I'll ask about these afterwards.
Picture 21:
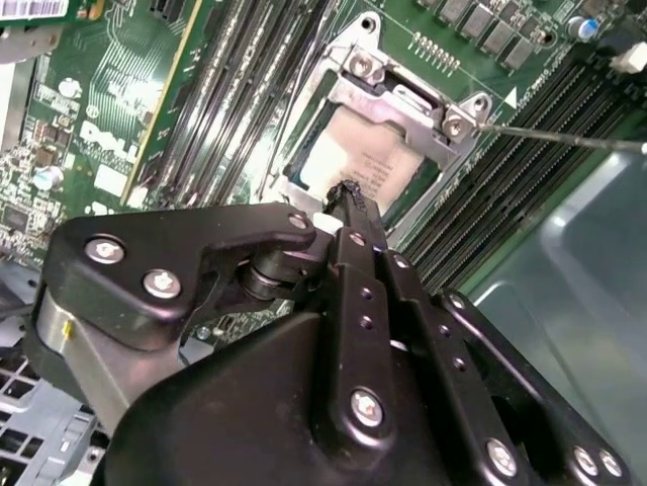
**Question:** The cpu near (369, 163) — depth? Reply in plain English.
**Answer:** Its depth is about 173 millimetres.

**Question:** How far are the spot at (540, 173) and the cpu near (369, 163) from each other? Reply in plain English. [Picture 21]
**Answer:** Best guess: 78 millimetres.

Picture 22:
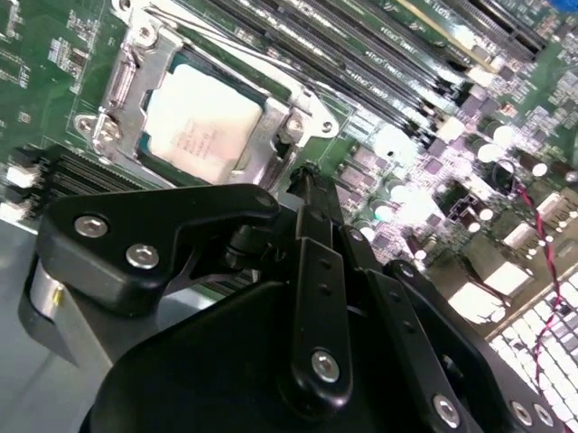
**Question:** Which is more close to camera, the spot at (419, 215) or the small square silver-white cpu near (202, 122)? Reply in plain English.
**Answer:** The small square silver-white cpu near (202, 122), it seems.

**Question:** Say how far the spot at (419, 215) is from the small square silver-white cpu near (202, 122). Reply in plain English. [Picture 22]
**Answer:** The distance is about 115 millimetres.

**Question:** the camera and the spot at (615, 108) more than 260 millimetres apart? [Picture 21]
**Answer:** No

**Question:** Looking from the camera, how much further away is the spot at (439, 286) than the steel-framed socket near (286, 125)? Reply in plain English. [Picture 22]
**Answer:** Approximately 25 millimetres.

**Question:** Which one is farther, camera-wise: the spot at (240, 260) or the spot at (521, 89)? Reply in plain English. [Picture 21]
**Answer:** That would be the spot at (521, 89).

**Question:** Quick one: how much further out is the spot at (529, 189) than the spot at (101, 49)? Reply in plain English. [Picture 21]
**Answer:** The spot at (529, 189) is 25 millimetres farther back.

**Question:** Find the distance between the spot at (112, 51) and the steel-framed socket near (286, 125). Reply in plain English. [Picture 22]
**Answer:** I'd say 79 millimetres.

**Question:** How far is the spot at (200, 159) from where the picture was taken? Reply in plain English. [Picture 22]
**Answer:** It's 161 millimetres away.

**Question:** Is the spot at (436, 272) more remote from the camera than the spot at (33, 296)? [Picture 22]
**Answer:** Yes

